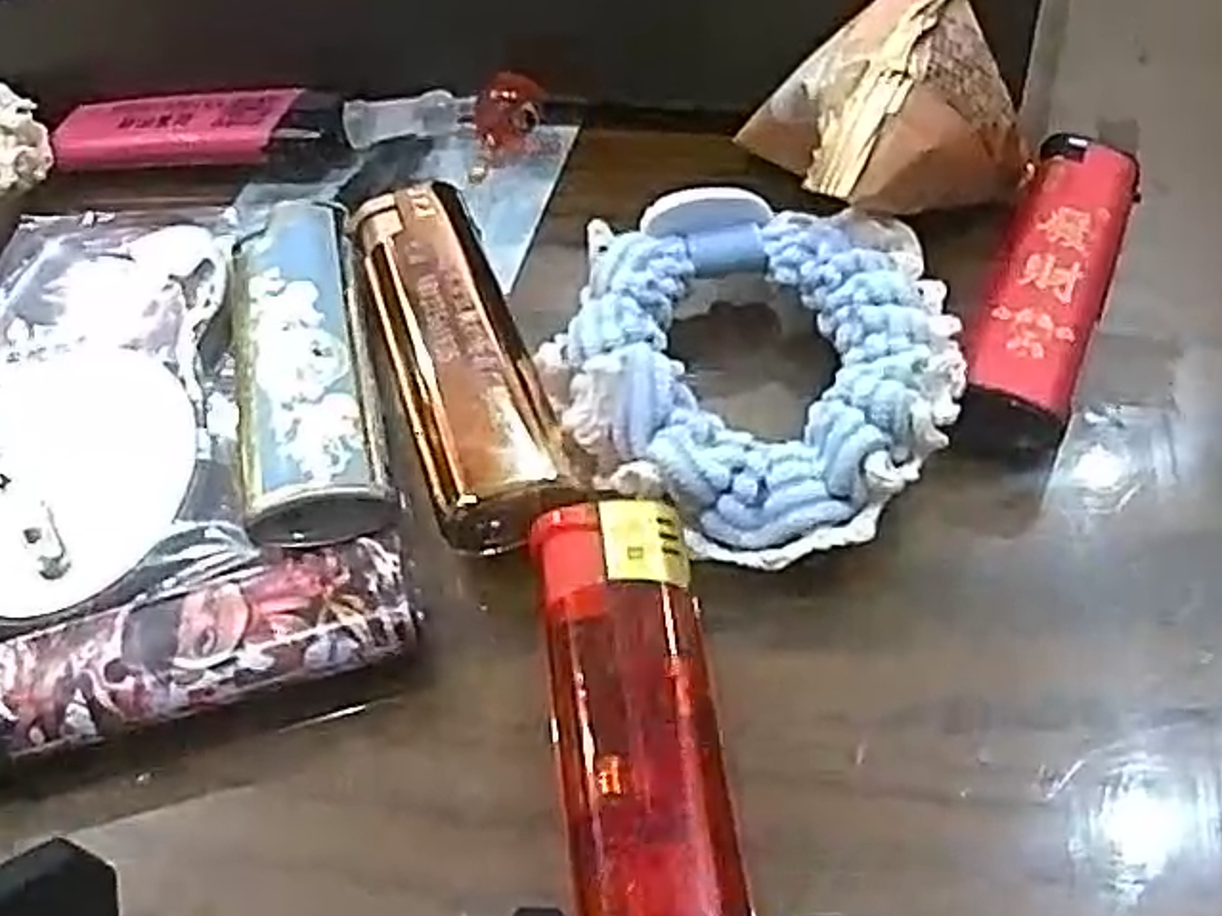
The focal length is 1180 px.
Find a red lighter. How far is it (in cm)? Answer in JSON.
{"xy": [1050, 282], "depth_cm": 18.0}
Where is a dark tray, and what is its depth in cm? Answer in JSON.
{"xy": [647, 23], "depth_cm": 20.8}
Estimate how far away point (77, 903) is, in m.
0.123
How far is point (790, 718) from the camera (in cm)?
15.5
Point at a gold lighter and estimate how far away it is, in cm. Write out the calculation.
Location: (465, 385)
Edge pixels: (397, 390), (518, 344)
Size in pixels = √((518 − 397)² + (390 − 344)²) = 129 px
Real size ≈ 2.0 cm
Depth = focal length × real size / size in pixels = 1180 × 2.0 / 129 = 18.3 cm
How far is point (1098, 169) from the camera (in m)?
0.197
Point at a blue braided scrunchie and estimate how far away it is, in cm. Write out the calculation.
Location: (752, 498)
Edge pixels: (557, 401), (964, 379)
Size in pixels = √((964 − 557)² + (401 − 379)²) = 408 px
Real size ≈ 5.9 cm
Depth = focal length × real size / size in pixels = 1180 × 5.9 / 408 = 17.1 cm
